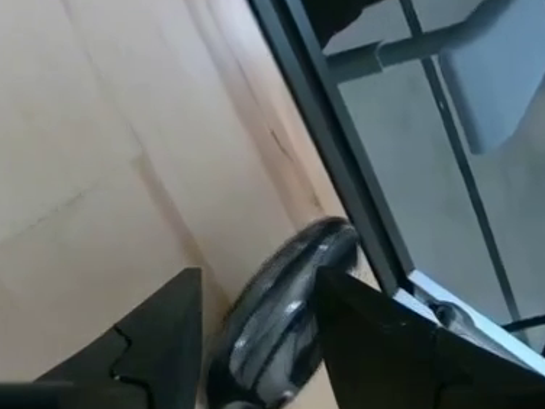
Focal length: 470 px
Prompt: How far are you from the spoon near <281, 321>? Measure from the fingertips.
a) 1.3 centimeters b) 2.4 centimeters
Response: a

